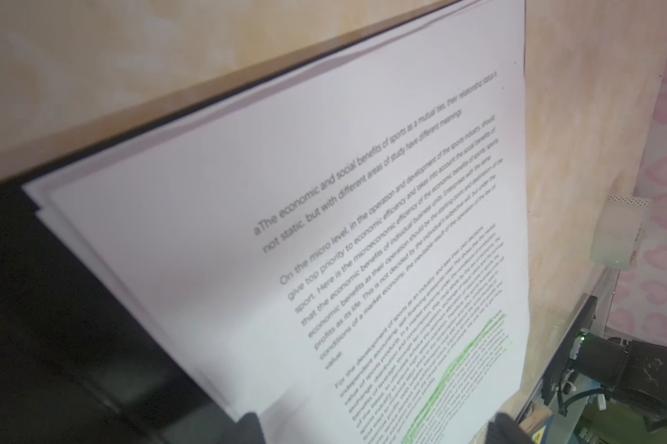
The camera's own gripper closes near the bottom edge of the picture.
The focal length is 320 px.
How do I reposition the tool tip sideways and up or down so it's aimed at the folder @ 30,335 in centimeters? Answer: 7.4 centimeters left; 4.1 centimeters up.
